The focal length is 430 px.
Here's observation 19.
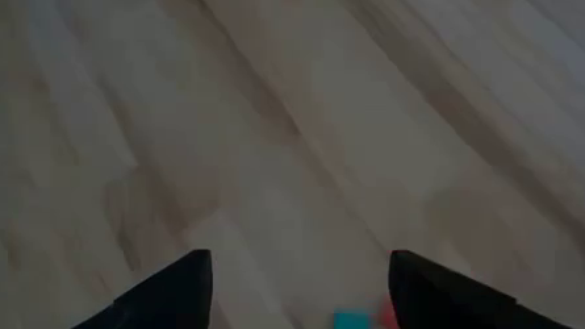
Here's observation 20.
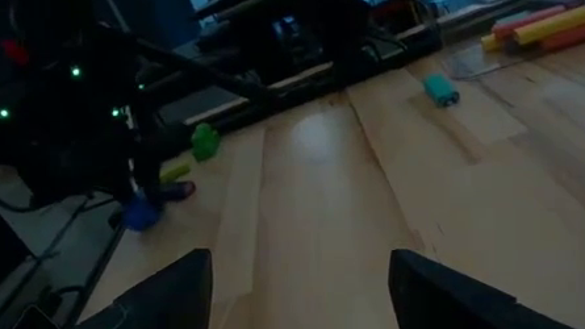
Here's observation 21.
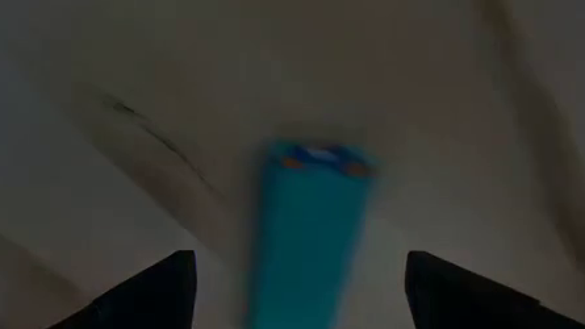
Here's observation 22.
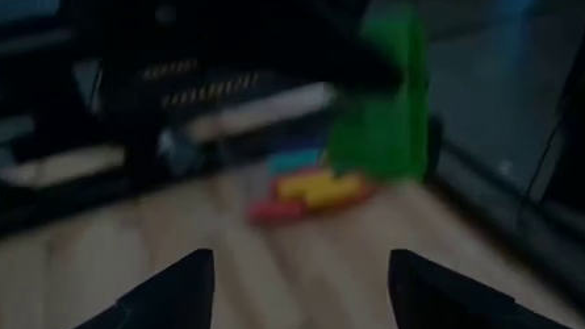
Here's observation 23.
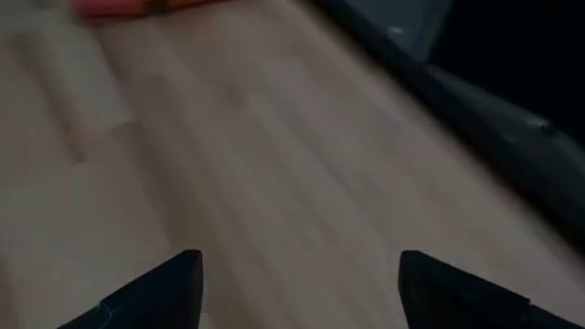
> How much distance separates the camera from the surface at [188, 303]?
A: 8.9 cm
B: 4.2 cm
A: 8.9 cm
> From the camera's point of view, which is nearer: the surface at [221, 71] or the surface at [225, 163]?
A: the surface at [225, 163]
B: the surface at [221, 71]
A: the surface at [225, 163]
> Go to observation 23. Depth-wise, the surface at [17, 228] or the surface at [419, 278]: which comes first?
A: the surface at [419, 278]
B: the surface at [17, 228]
A: the surface at [419, 278]
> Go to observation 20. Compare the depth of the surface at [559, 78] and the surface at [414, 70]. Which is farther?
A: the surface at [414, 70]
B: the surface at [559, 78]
A: the surface at [414, 70]
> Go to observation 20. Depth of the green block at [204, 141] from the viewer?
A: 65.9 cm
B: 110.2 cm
A: 65.9 cm
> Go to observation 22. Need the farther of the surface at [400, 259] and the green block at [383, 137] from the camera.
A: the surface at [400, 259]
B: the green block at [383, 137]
B: the green block at [383, 137]
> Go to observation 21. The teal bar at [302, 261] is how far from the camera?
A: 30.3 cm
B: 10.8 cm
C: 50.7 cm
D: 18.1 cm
B: 10.8 cm
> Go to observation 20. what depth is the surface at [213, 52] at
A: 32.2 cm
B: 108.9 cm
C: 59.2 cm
B: 108.9 cm
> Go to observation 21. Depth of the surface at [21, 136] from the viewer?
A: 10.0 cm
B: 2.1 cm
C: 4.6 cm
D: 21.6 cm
A: 10.0 cm
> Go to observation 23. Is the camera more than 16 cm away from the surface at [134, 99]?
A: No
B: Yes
B: Yes
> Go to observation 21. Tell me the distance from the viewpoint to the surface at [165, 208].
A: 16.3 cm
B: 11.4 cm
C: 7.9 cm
B: 11.4 cm
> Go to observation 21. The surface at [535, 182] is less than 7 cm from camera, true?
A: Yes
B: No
B: No
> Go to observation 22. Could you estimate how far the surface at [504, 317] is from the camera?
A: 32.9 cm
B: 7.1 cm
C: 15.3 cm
B: 7.1 cm
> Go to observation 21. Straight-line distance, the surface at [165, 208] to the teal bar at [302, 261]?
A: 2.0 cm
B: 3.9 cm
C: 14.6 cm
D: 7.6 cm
B: 3.9 cm
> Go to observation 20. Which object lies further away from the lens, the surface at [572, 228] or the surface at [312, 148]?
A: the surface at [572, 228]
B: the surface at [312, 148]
B: the surface at [312, 148]
